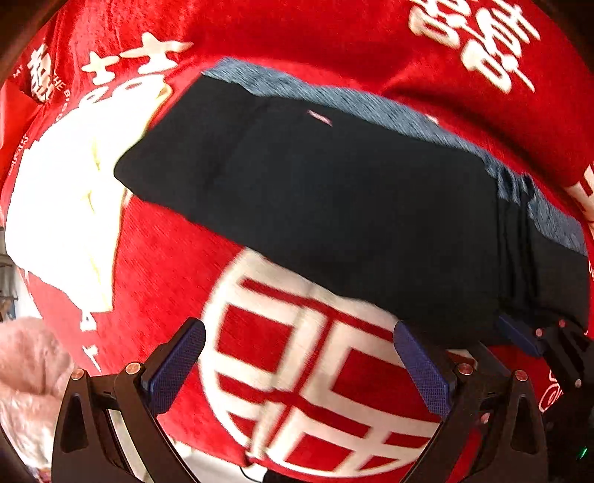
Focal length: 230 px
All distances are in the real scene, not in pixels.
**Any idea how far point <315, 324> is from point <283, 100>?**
21.6 cm

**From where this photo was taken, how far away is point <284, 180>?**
18.0 cm

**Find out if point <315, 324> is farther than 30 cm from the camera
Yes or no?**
no

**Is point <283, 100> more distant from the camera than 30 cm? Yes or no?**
no

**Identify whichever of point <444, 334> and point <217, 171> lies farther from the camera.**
point <217, 171>

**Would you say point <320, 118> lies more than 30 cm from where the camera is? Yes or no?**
no

